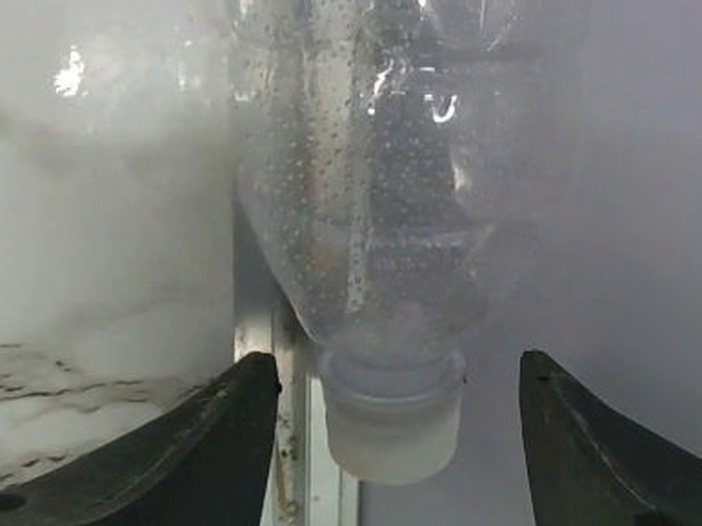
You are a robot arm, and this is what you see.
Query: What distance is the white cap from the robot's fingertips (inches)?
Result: 0.7 inches
